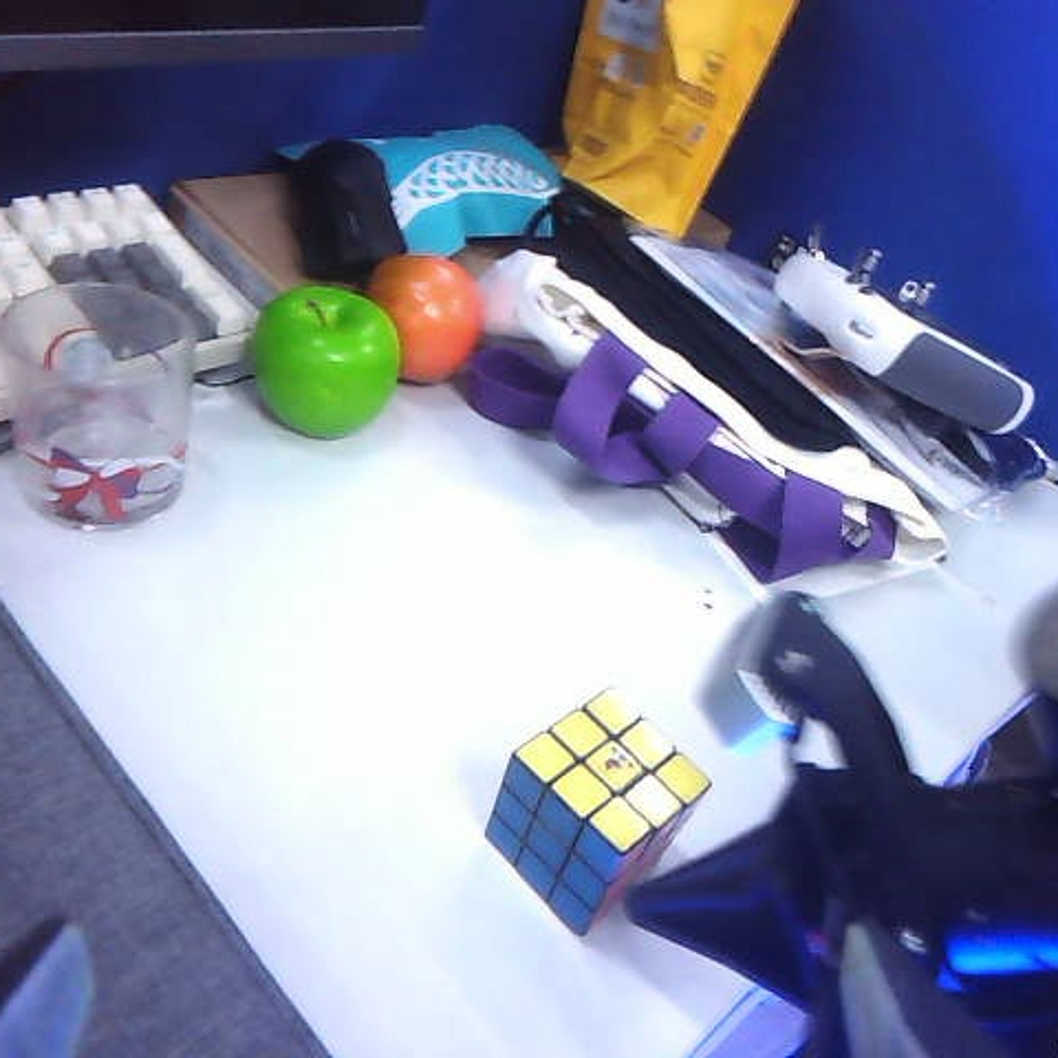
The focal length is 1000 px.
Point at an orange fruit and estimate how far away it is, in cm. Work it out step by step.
Pixel: (424, 316)
Endpoints: (409, 255), (456, 371)
Size in the image = √((456 - 409)² + (371 - 255)²) = 125 px
Real size ≈ 7.3 cm
Depth = focal length × real size / size in the image = 1000 × 7.3 / 125 = 58.4 cm
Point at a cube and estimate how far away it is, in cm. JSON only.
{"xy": [594, 805], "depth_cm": 36.0}
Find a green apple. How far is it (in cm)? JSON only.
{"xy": [322, 360], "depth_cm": 52.2}
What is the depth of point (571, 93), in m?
0.843
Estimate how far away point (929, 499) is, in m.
0.628
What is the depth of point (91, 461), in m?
0.444
